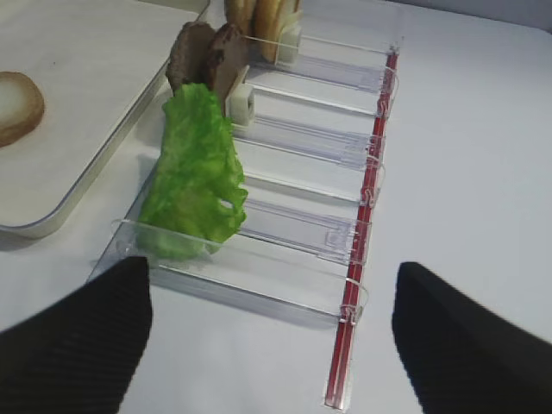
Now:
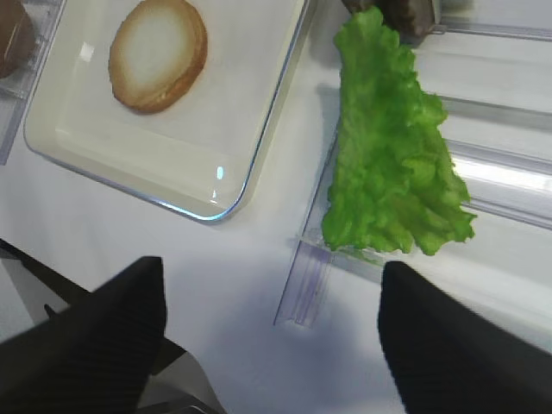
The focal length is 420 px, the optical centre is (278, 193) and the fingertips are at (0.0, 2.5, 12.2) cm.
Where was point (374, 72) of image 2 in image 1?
[191, 112]
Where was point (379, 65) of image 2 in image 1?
[194, 108]
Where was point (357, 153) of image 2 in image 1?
[173, 160]
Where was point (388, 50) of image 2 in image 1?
[202, 96]
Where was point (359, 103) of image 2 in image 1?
[177, 133]
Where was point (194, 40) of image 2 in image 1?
[34, 105]
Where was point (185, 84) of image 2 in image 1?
[13, 135]
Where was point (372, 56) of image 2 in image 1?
[190, 105]
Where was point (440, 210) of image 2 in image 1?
[226, 196]
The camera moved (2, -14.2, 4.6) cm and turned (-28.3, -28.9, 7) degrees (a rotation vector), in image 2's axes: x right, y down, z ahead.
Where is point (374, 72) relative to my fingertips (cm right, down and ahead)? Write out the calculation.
Same point in image 1: (191, 112)
Lens distortion: small
Corrected for the turn = (191, 112) rotated by (28.3, 28.9, -7) degrees = (390, -158)
Shift in y = -158 - 72 = -230 px
Pixels from centre = -158 - 193 = -351 px
Depth = (focal length · move down - pixels from centre · move ahead) / shift = (420 · (-14.2) - (-351) · 4.6) / (-230) = (-5964 - (-1614.6)) / (-230) = -4349.4 / (-230) = 18.9 cm
Right of the camera = (x - centre x) · depth / focal length = (374 - 278) · 18.9 / 420 = 4.3 cm
Down from the camera = (y - centre y) · depth / focal length = (72 - 193) · 18.9 / 420 = -5.4 cm
From the fingertips = (right, down, depth) - fingertips = (4.3, -5.4, 18.9) - (0.0, 2.5, 12.2) = (4.3, -7.9, 6.7) cm
Between the fingers? no
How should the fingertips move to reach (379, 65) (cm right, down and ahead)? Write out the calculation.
Same point in image 1: (194, 108)
Lens distortion: small
Corrected for the turn = (194, 108) rotated by (28.3, 28.9, -7) degrees = (393, -166)
Shift in y = -166 - 65 = -231 px
Pixels from centre = -166 - 193 = -359 px
Depth = (focal length · move down - pixels from centre · move ahead) / shift = (420 · (-14.2) - (-359) · 4.6) / (-231) = (-5964 - (-1651.4)) / (-231) = -4312.6 / (-231) = 18.7 cm
Right of the camera = (x - centre x) · depth / focal length = (379 - 278) · 18.7 / 420 = 4.5 cm
Down from the camera = (y - centre y) · depth / focal length = (65 - 193) · 18.7 / 420 = -5.7 cm
From the fingertips = (right, down, depth) - fingertips = (4.5, -5.7, 18.7) - (0.0, 2.5, 12.2) = (4.5, -8.2, 6.5) cm
Between the fingers? no
